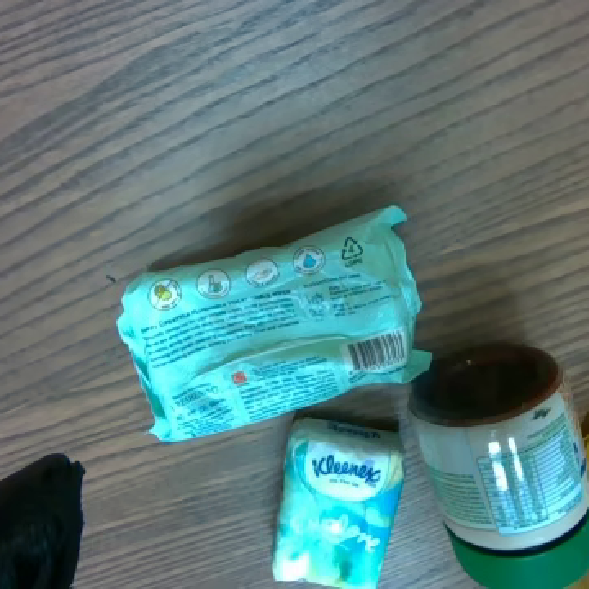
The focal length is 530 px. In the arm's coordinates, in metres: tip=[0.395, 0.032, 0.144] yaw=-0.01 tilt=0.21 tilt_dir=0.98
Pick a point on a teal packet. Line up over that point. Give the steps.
Teal packet: pixel (269, 328)
Where the gripper would land: (325, 299)
Offset right in the picture ≈ -0.023 m
Offset up in the picture ≈ -0.012 m
Picture right, in the arm's axes = (cos(yaw), sin(yaw)) = (cos(-0.01), sin(-0.01)) = (1.000, -0.010)
Picture up, in the arm's axes = (-sin(yaw), cos(yaw)) = (0.010, 1.000)
Move = offset right × picture right + offset up × picture up = -0.023 × (1.000, -0.010) + (-0.012) × (0.010, 1.000) = (-0.023, -0.012) m
Goal = tip + move = (0.395, 0.032) + (-0.023, -0.012) = (0.372, 0.020) m
Length of the move = √((-0.023)² + (-0.012)²) = 0.026 m
Lined up before the move (within 0.02 m)? 0.026 ≥ 0.02, so no
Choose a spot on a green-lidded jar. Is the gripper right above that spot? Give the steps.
Green-lidded jar: pixel (490, 406)
Where the gripper would land: (325, 299)
Offset right in the picture ≈ 0.060 m
Offset up in the picture ≈ -0.035 m
Picture right, in the arm's axes = (cos(yaw), sin(yaw)) = (cos(-0.01), sin(-0.01)) = (1.000, -0.010)
Picture up, in the arm's axes = (-sin(yaw), cos(yaw)) = (0.010, 1.000)
Move = offset right × picture right + offset up × picture up = 0.060 × (1.000, -0.010) + (-0.035) × (0.010, 1.000) = (0.060, -0.036) m
Goal = tip + move = (0.395, 0.032) + (0.060, -0.036) = (0.455, -0.004) m
Length of the move = √(0.060² + (-0.036)²) = 0.070 m
Lined up (within 0.02 m)? 0.070 ≥ 0.02, so no
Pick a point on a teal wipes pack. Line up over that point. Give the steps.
Teal wipes pack: pixel (344, 472)
Where the gripper would land: (325, 299)
Offset right in the picture ≈ 0.007 m
Offset up in the picture ≈ -0.077 m
Picture right, in the arm's axes = (cos(yaw), sin(yaw)) = (cos(-0.01), sin(-0.01)) = (1.000, -0.010)
Picture up, in the arm's axes = (-sin(yaw), cos(yaw)) = (0.010, 1.000)
Move = offset right × picture right + offset up × picture up = 0.007 × (1.000, -0.010) + (-0.077) × (0.010, 1.000) = (0.006, -0.077) m
Goal = tip + move = (0.395, 0.032) + (0.006, -0.077) = (0.401, -0.045) m
Length of the move = √(0.006² + (-0.077)²) = 0.077 m
Lined up before the move (within 0.02 m)? 0.077 ≥ 0.02, so no
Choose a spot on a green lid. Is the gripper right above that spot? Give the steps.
Green lid: pixel (501, 565)
Where the gripper would land: (325, 299)
Offset right in the picture ≈ 0.067 m
Offset up in the picture ≈ -0.100 m
Picture right, in the arm's axes = (cos(yaw), sin(yaw)) = (cos(-0.01), sin(-0.01)) = (1.000, -0.010)
Picture up, in the arm's axes = (-sin(yaw), cos(yaw)) = (0.010, 1.000)
Move = offset right × picture right + offset up × picture up = 0.067 × (1.000, -0.010) + (-0.100) × (0.010, 1.000) = (0.066, -0.101) m
Goal = tip + move = (0.395, 0.032) + (0.066, -0.101) = (0.461, -0.069) m
Length of the move = √(0.066² + (-0.101)²) = 0.121 m
Lined up (within 0.02 m)? 0.121 ≥ 0.02, so no
